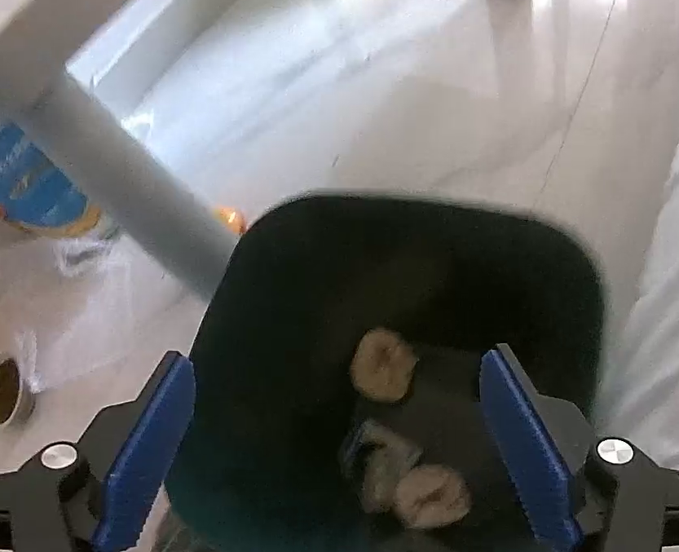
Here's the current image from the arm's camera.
**Question:** Depth check: which is nearer the camera, the bin @ column 566, row 276 or the point at column 227, row 117? Tell me briefly.
**Answer:** It's the bin @ column 566, row 276.

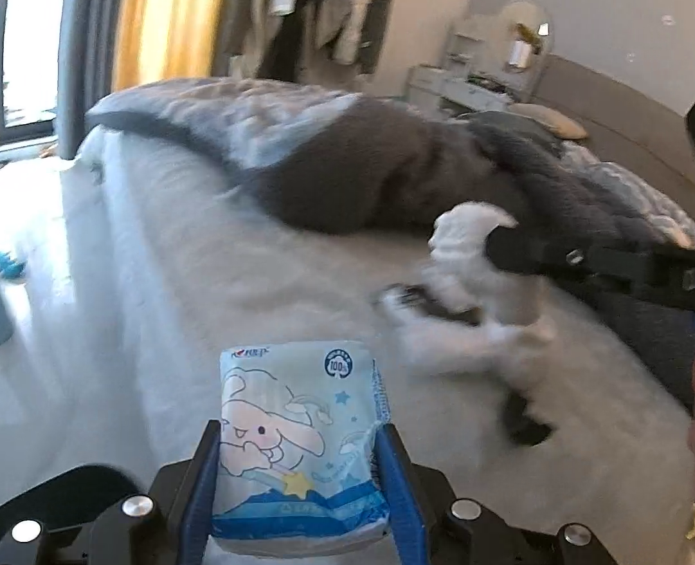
**Question:** Depth check: which is nearer the camera, the light blue tissue pack @ column 297, row 421 or the white bed @ column 188, row 266? Tell me briefly.
**Answer:** It's the light blue tissue pack.

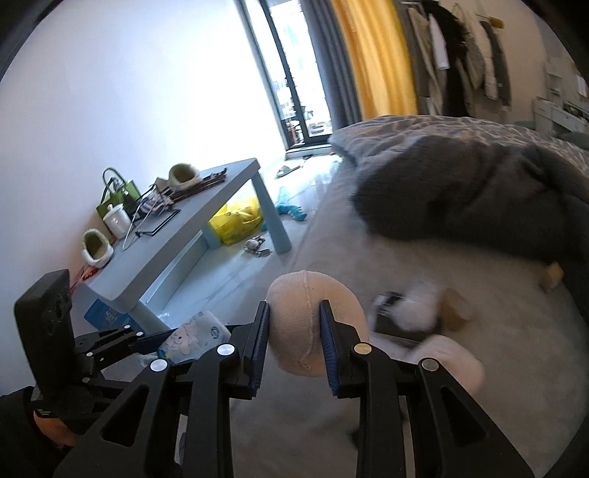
**Question:** Depth check: which is nearer the camera, the point at column 211, row 265 or the light blue low table @ column 177, row 235? Tell me briefly.
**Answer:** It's the light blue low table @ column 177, row 235.

